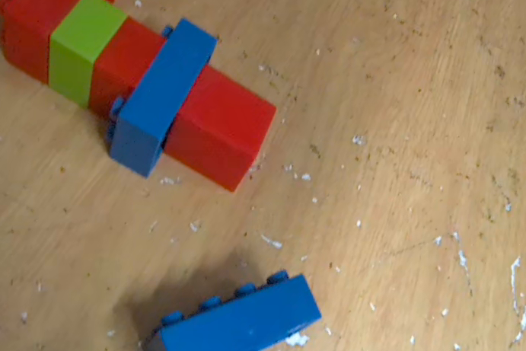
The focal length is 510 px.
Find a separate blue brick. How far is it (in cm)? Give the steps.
Position in the image: (148, 113)
Edge pixels: (123, 164), (195, 26)
Apparent size = sqrt((195 - 123)^2 + (164 - 26)^2) = 156 px
True size: about 6.9 cm
Depth = focal length * true size / apparent size = 510 * 6.9 / 156 = 22.6 cm
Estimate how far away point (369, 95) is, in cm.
31.7
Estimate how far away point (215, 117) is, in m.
0.22
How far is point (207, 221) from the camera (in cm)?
23.8
